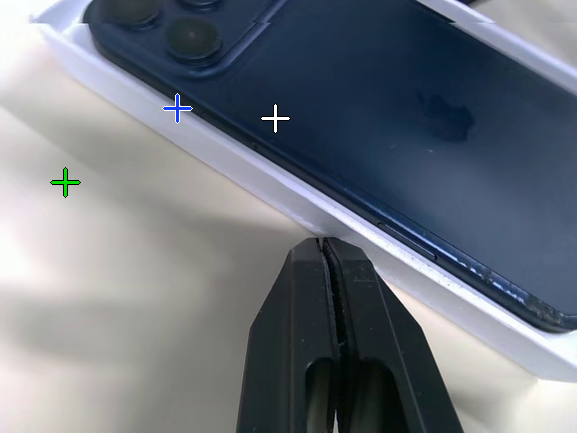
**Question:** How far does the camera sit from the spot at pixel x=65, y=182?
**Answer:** 10.5 centimetres

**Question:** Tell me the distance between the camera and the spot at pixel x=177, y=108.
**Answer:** 9.5 centimetres

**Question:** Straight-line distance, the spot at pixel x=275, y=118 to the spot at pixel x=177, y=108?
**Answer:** 2.7 centimetres

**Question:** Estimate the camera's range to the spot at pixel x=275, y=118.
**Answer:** 9.1 centimetres

